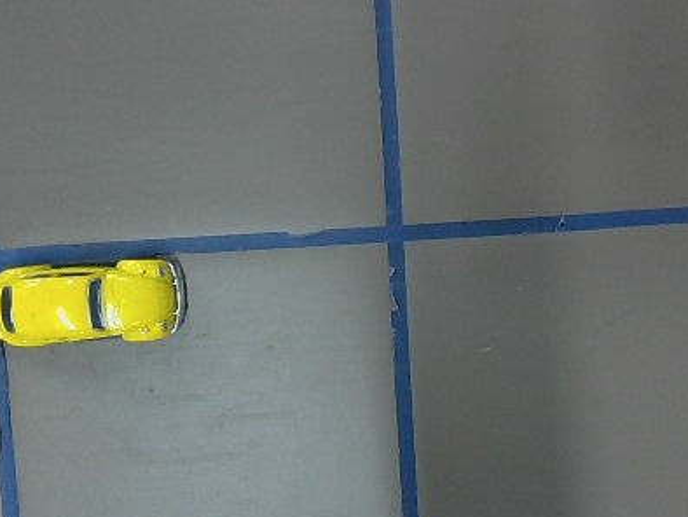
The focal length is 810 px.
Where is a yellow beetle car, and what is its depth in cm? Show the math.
Location: (131, 299)
Opposite edges: (83, 266), (85, 340)
Apparent span = √((85 - 83)² + (340 - 266)²) = 74 px
Physical span ≈ 4.2 cm
Distance = focal length × physical span / apparent span = 810 × 4.2 / 74 = 46.0 cm
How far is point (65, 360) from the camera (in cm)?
49.1
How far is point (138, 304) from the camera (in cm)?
46.1
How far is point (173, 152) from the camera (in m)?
0.486
